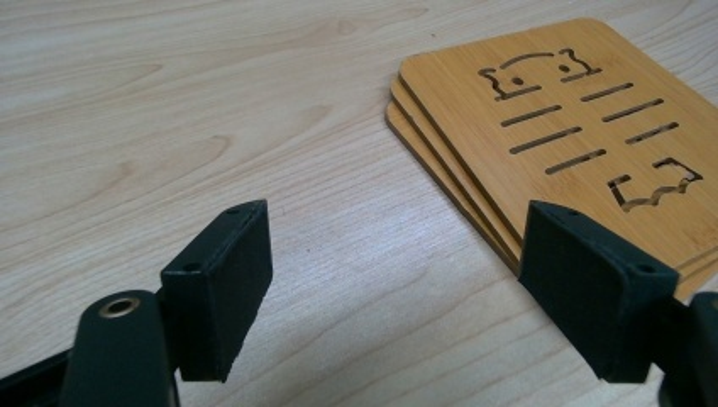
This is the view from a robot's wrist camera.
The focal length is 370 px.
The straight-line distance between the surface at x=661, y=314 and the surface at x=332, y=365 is 9.0 centimeters.
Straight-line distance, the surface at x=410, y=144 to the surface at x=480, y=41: 8.6 centimeters.
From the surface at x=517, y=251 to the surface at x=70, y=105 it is 20.7 centimeters.
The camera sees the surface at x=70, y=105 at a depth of 17.0 centimeters.
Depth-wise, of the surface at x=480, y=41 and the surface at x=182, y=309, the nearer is the surface at x=182, y=309.
